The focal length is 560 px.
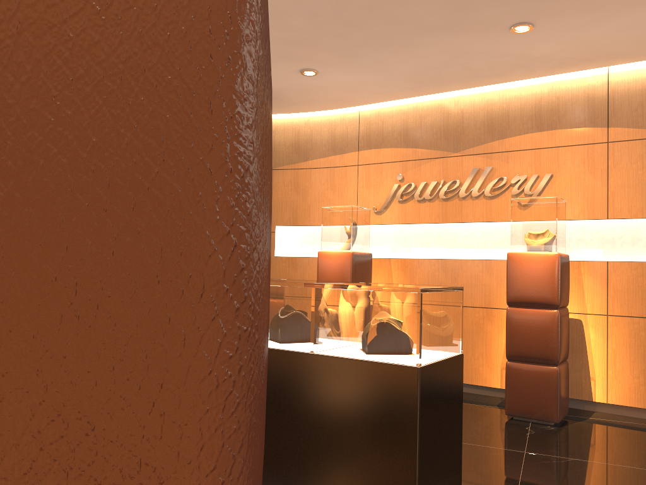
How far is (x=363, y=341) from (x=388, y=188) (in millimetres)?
4081

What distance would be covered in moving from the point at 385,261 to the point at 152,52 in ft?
21.2

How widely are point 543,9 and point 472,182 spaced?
7.19ft

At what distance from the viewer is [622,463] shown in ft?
12.9

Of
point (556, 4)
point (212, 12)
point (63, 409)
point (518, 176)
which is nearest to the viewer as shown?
point (63, 409)

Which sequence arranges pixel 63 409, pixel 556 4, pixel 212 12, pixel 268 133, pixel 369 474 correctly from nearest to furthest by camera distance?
pixel 63 409, pixel 212 12, pixel 268 133, pixel 369 474, pixel 556 4

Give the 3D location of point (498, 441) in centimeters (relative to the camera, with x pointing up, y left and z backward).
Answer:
(-155, -136, -435)

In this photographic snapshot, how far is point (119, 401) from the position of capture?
247 millimetres

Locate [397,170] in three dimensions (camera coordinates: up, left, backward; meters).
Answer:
(0.86, -0.89, -6.64)

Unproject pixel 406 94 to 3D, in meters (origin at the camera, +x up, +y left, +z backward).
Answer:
(1.68, -0.95, -6.37)

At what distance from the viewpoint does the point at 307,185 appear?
286 inches

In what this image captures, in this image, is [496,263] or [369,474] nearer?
[369,474]

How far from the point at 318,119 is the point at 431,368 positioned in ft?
16.6

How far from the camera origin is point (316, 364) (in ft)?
9.72

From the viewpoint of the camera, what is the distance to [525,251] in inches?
198

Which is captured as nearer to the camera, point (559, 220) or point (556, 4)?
point (556, 4)

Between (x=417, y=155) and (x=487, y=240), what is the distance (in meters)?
1.29

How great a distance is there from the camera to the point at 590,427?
481 centimetres

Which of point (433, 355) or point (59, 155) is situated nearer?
point (59, 155)

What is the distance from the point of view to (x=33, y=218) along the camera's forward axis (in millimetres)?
242

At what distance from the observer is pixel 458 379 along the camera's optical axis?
121 inches

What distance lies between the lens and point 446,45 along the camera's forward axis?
4.97m

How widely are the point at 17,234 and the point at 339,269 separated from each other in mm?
5828
